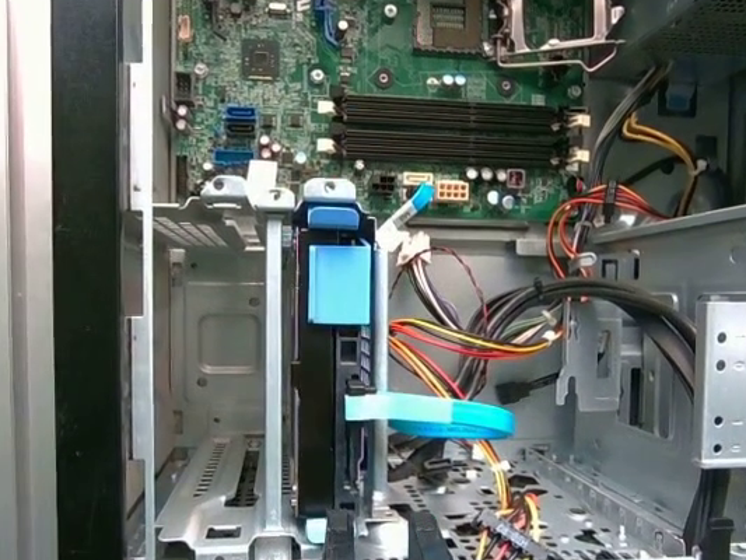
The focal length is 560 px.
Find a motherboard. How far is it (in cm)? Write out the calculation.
Location: (364, 80)
Endpoints: (172, 100), (581, 100)
Apparent span = 581 - 172 = 409 px
Actual span ≈ 24.1 cm
Distance = focal length · actual span / apparent span = 560 · 24.1 / 409 = 33.0 cm
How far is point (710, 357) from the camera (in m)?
0.20
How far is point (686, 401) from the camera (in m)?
0.25
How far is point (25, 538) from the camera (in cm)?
32.9
